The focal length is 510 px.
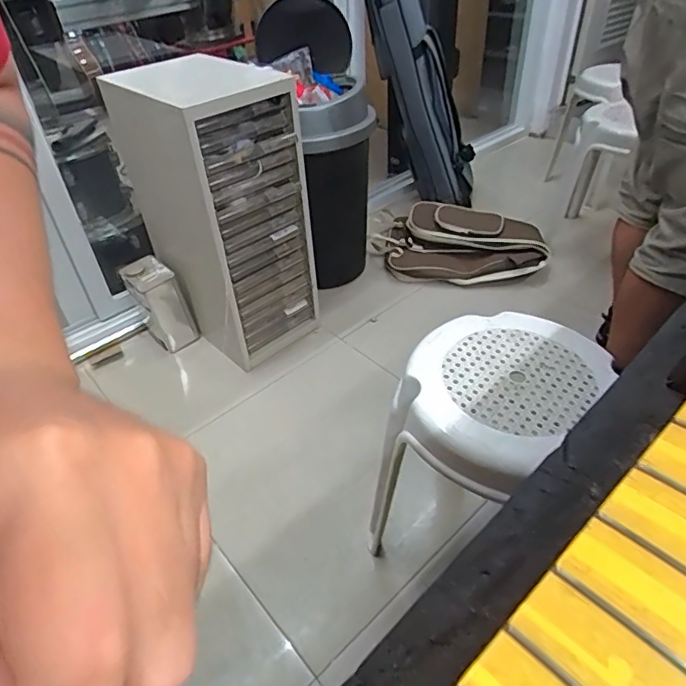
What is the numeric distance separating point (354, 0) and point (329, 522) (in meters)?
1.547

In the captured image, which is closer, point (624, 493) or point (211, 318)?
point (624, 493)

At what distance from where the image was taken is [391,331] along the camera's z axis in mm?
1611

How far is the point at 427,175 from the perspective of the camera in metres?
1.878

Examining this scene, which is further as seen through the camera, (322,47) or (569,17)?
(569,17)

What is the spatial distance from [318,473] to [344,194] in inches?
34.59

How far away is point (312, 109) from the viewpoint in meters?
1.321

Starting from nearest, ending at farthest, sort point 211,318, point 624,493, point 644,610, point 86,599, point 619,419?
point 86,599 < point 644,610 < point 624,493 < point 619,419 < point 211,318

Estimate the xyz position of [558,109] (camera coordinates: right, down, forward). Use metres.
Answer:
(1.039, -1.127, 2.444)

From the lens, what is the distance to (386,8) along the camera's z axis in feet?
5.226

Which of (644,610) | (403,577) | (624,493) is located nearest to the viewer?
(644,610)

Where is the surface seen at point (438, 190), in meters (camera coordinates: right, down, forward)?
(0.352, -0.561, 1.864)

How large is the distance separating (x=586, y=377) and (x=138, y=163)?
1.178 m

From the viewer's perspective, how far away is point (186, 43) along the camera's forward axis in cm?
172.5

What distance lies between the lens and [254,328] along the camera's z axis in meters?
1.394

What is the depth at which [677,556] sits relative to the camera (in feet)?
0.490

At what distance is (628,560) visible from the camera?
0.491 ft

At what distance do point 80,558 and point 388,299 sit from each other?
1.614m

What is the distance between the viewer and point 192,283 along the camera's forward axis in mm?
1382

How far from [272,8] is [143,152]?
56.6cm

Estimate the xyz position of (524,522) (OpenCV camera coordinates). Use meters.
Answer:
(0.082, 0.081, 0.234)

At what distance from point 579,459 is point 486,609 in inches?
3.69

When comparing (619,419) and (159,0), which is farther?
(159,0)
